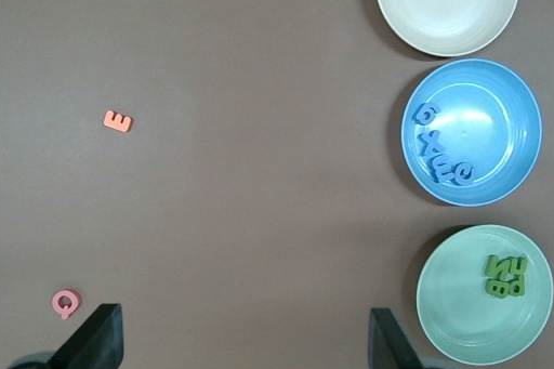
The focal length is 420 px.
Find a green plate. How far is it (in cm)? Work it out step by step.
Location: (482, 313)
Endpoints: (485, 225), (485, 364)
Size in the image = 364 - 225 = 139 px
Real size ≈ 19.5 cm
Depth = focal length · real size / size in the image = 420 · 19.5 / 139 = 58.9 cm
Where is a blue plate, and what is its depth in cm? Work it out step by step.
Location: (472, 118)
Endpoints: (471, 58), (471, 206)
Size in the image = 206 - 58 = 148 px
Real size ≈ 19.8 cm
Depth = focal length · real size / size in the image = 420 · 19.8 / 148 = 56.2 cm
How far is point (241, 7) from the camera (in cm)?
55.4
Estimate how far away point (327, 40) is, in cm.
56.4
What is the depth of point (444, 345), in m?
0.576
